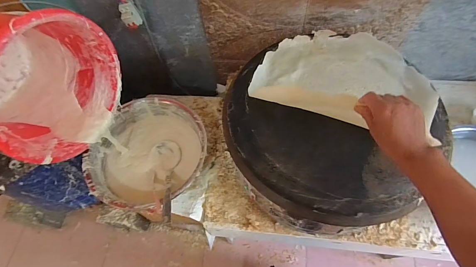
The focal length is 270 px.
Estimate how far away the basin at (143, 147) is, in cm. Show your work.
Opposite edges: (82, 156), (206, 155)
Actual size: about 41.8 cm
Apparent size = sqrt((206 - 82)^2 + (156 - 155)^2) = 124 px
Depth = focal length * actual size / apparent size = 270 * 41.8 / 124 = 91.0 cm
